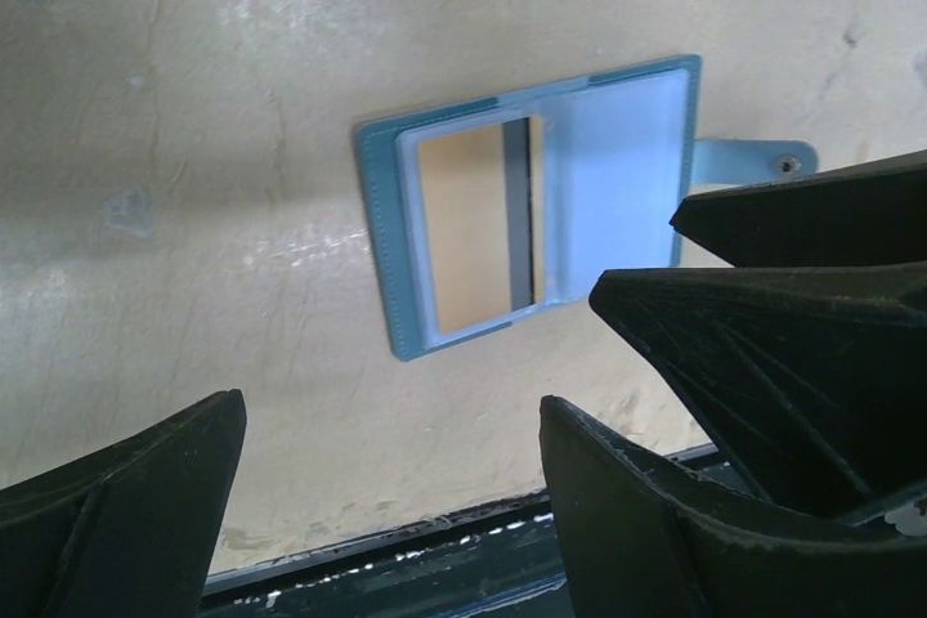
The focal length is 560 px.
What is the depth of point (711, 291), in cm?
13.3
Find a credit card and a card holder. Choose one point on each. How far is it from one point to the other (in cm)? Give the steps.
Credit card: at (471, 227), depth ≈ 23.6 cm
Card holder: at (617, 168), depth ≈ 24.5 cm
Difference in the image plane ≈ 7.1 cm
Depth difference = 24.5 - 23.6 = 0.9 cm
Straight-line distance = √(difference in the image plane² + depth difference²) = √(7.1² + 0.9²) = 7.2 cm
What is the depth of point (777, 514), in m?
0.073
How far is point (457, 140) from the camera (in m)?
0.218
